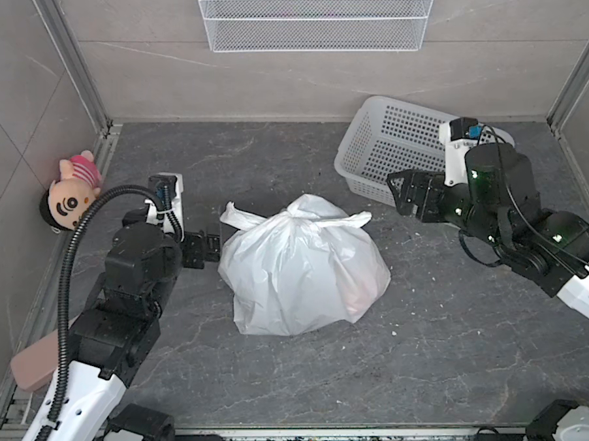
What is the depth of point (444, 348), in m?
0.869
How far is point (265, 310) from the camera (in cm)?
77.8
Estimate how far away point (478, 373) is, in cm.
84.1
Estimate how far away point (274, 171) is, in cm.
113.5
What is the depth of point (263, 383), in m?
0.831
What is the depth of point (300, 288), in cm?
76.6
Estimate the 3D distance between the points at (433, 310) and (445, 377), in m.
0.122
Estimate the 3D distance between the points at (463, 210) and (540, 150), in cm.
70.0
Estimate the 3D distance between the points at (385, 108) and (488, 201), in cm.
61.9
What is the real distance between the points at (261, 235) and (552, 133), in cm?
89.0
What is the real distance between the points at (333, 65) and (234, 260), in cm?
57.5
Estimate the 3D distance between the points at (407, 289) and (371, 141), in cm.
38.2
